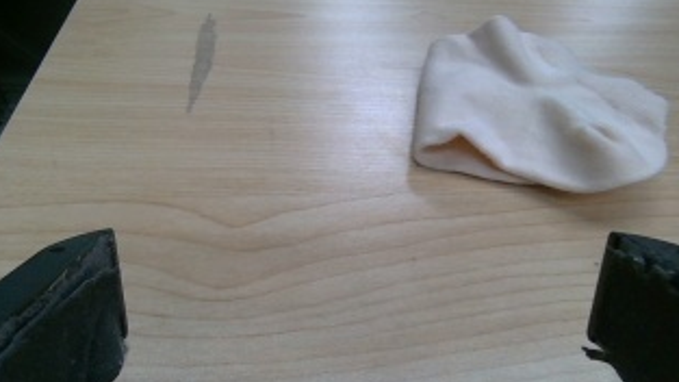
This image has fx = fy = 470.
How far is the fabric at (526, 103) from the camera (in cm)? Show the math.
Real size ≈ 9.6 cm
Edge pixels: (419, 87), (664, 124)
Size in the image = √((664 − 419)² + (124 − 87)²) = 248 px
Depth = focal length × real size ÷ size in the image = 470 × 9.6 ÷ 248 = 18.2 cm
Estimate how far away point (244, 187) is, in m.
0.17
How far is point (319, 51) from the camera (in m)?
0.24
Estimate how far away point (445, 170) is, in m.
0.18
